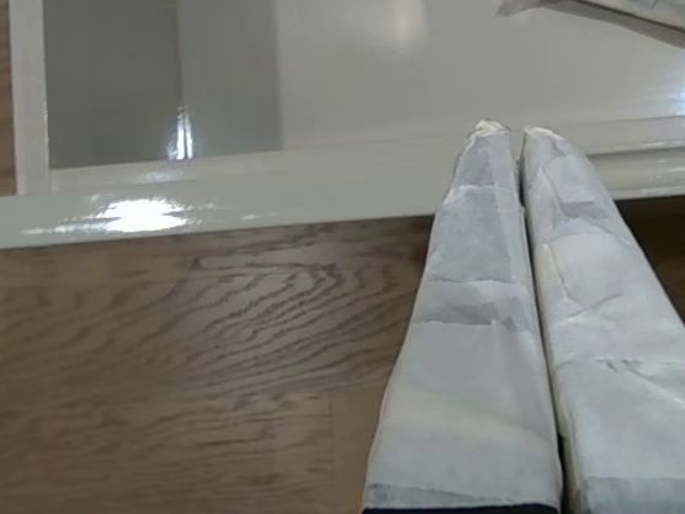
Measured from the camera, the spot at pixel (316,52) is 49.2cm away.
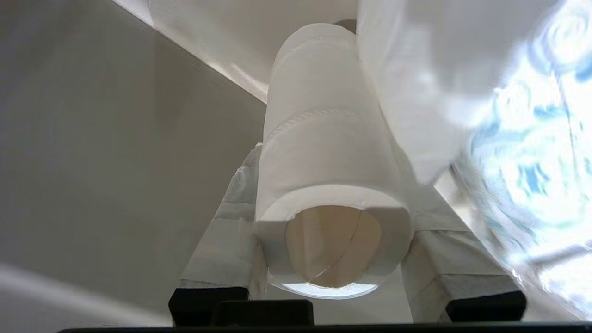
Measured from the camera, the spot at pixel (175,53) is 19.7cm away.
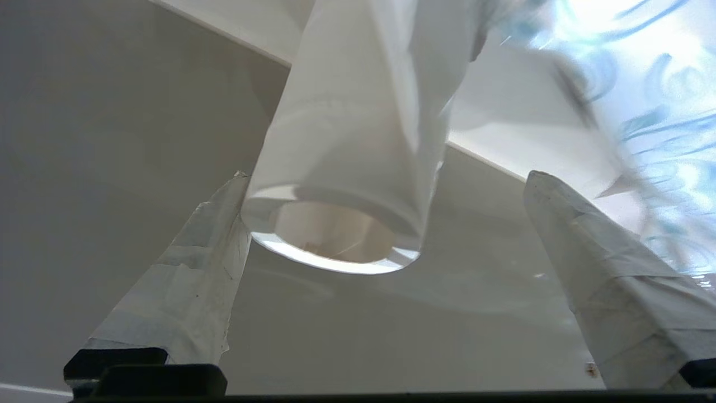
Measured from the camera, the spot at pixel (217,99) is 16.7cm away.
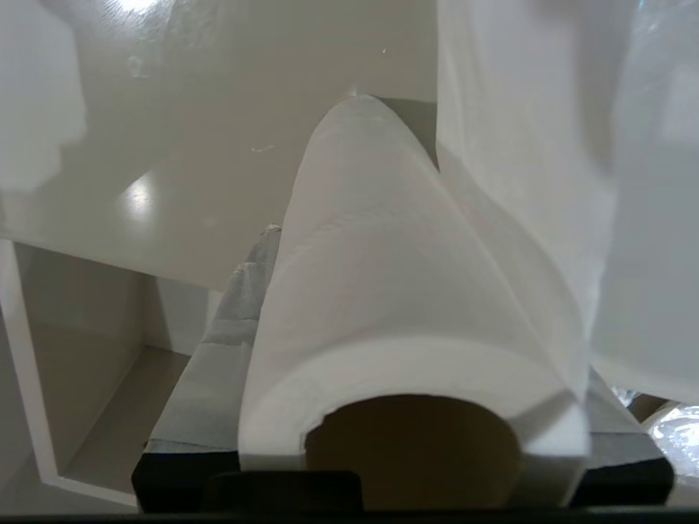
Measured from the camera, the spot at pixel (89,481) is 33.0cm away.
